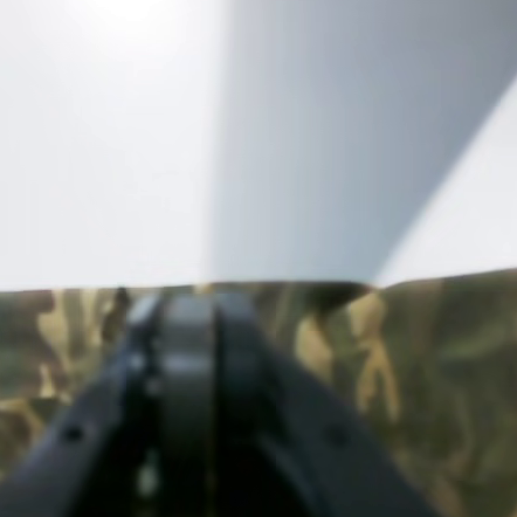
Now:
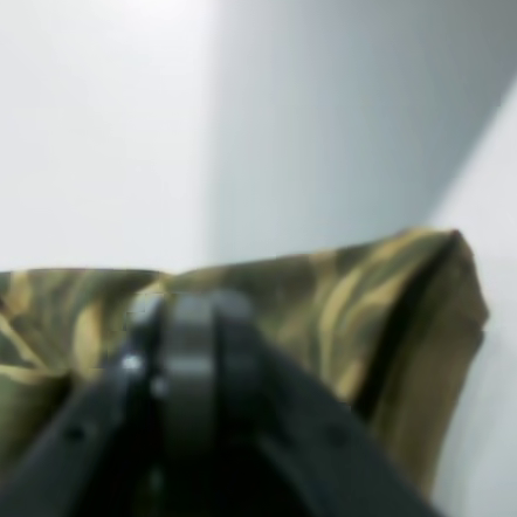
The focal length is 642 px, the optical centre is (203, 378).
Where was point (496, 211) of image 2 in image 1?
[447, 253]
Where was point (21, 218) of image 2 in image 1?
[38, 210]
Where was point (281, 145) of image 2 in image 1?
[278, 177]
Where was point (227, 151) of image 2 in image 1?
[231, 176]
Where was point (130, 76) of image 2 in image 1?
[147, 98]
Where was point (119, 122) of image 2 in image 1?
[135, 137]
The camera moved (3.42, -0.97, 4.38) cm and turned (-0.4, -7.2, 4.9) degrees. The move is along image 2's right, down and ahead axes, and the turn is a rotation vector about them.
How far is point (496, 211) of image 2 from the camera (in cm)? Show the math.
Match in image 1: (447, 253)
Lens distortion: small
Without the rotation = (447, 253) rotated by (0.4, 7.2, -4.9) degrees = (532, 216)
Disparity in x = 532 - 496 = 36 px
Pixels from centre = 532 - 203 = 329 px
Depth = (focal length · move right - pixels from centre · move ahead) / disparity = (642 · 3.42 - 329 · 4.38) / 36 = (2195.64 - 1441.02) / 36 = 754.62 / 36 = 21.0 cm
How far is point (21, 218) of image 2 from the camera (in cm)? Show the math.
Match in image 1: (38, 210)
Lens distortion: small
Without the rotation = (38, 210) rotated by (0.4, 7.2, -4.9) degrees = (108, 220)
Disparity in x = 108 - 21 = 87 px
Pixels from centre = 108 - 203 = -95 px
Depth = (focal length · move right - pixels from centre · move ahead) / disparity = (642 · 3.42 - (-95) · 4.38) / 87 = (2195.64 - (-416.1)) / 87 = 2611.74 / 87 = 30.0 cm
